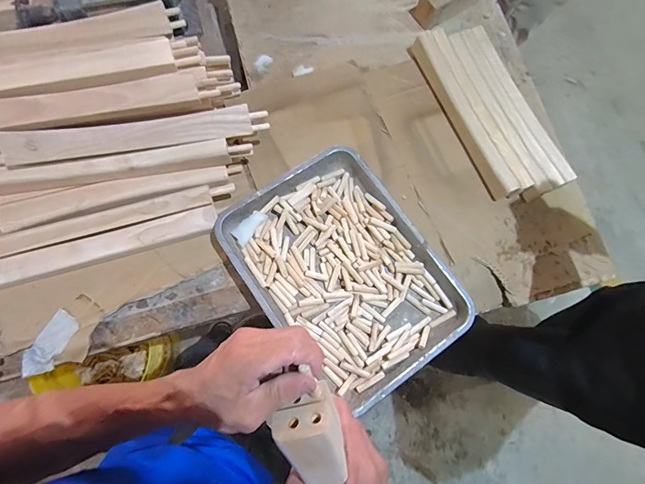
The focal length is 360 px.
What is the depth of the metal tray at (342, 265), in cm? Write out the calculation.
Edge pixels: (263, 188), (410, 378)
Physical span: about 41.3 cm
Span in pixels = sqrt((410 - 263)^2 + (378 - 188)^2) = 240 px
Distance from the camera = focal length * physical span / span in pixels = 360 * 41.3 / 240 = 61.9 cm
